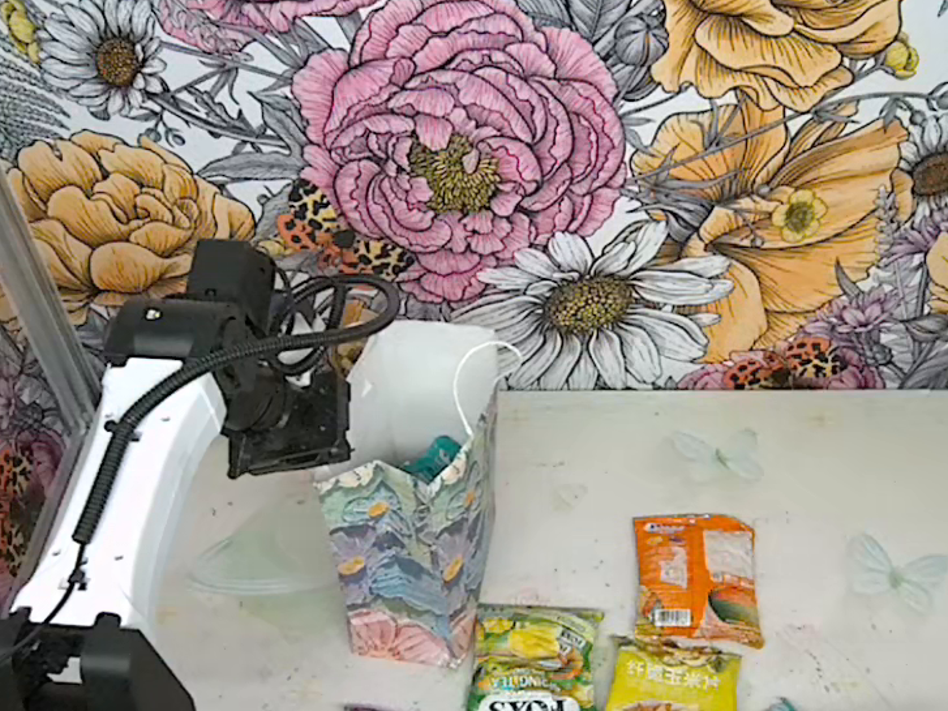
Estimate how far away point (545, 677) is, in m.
0.955
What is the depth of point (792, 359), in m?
1.249
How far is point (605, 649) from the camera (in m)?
1.013
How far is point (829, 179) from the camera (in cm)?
104.8
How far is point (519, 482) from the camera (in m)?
1.165
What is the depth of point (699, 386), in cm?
128.3
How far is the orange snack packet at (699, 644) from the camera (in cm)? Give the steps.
True span ≈ 12.2 cm
Endpoints: (639, 639), (759, 649)
Apparent span = √((759 − 639)² + (649 − 639)²) = 120 px
Focal length ≈ 990 px
Distance = focal length × true span ÷ apparent span = 990 × 12.2 ÷ 120 = 100.7 cm
